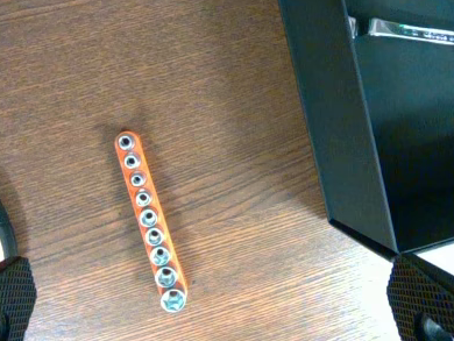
the orange socket rail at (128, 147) lateral offset from jaws:
Left by 5.4 centimeters
remaining end effector advance to the orange socket rail:
14.4 centimeters
